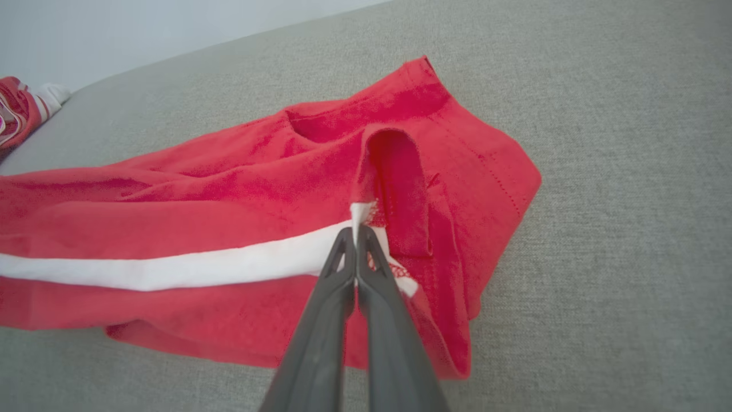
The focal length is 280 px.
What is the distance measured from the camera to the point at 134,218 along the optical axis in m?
0.158

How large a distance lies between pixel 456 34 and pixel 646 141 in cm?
16.0

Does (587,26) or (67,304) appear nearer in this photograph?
(67,304)

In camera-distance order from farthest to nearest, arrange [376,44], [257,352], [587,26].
1. [376,44]
2. [587,26]
3. [257,352]

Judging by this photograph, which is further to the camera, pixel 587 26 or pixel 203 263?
pixel 587 26

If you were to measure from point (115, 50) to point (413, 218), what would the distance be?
842 mm

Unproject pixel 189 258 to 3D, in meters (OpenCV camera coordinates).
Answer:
(-0.094, 0.017, 0.149)

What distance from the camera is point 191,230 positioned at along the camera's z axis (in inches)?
6.05

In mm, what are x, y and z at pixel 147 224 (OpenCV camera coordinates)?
(-123, -2, 157)

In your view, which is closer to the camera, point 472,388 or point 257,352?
point 472,388

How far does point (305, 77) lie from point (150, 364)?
0.236 metres

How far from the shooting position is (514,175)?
5.54 inches

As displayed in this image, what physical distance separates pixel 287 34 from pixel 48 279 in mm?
320

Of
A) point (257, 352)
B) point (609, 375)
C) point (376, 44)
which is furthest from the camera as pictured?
point (376, 44)

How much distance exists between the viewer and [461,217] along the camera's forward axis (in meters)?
0.132

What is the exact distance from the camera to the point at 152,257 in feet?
0.503

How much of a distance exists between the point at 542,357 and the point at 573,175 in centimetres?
9.1

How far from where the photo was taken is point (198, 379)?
14.5 cm

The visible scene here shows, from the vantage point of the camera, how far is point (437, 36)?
0.230 meters

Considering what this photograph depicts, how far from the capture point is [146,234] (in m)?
0.156

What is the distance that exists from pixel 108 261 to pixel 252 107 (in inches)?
6.09

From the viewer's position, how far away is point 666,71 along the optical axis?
158mm

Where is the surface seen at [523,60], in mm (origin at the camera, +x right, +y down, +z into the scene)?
(109, -115, 190)
